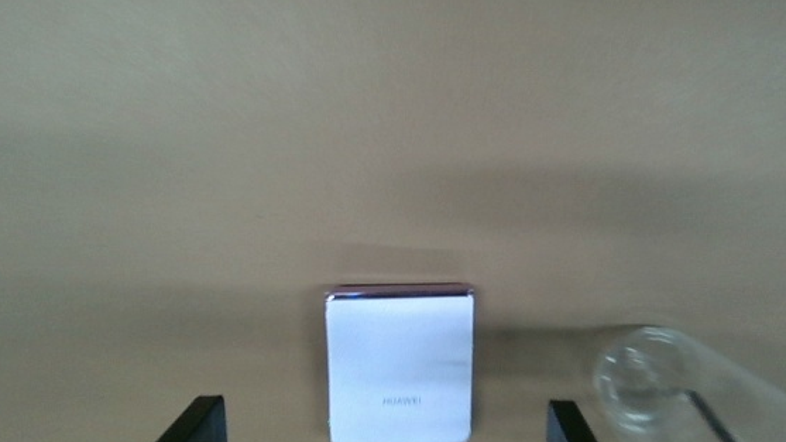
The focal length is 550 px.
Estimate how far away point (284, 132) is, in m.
0.267
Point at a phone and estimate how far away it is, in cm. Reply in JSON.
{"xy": [401, 366], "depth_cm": 28.2}
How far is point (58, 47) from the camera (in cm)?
25.5
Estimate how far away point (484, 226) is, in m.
0.282
